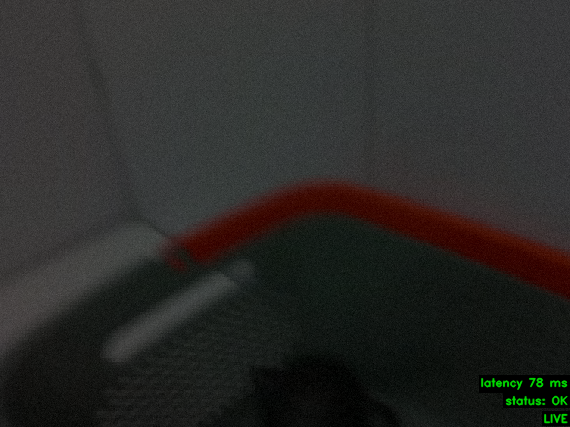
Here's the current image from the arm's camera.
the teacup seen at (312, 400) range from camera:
38.5 centimeters
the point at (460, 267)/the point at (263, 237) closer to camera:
the point at (460, 267)
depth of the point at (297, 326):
44.6 centimeters
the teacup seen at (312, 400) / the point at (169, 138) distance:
28.9 centimeters
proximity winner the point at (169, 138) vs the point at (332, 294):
the point at (332, 294)
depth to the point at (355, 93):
36.9 centimeters
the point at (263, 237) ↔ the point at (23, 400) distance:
17.5 centimeters
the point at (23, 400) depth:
28.6 centimeters
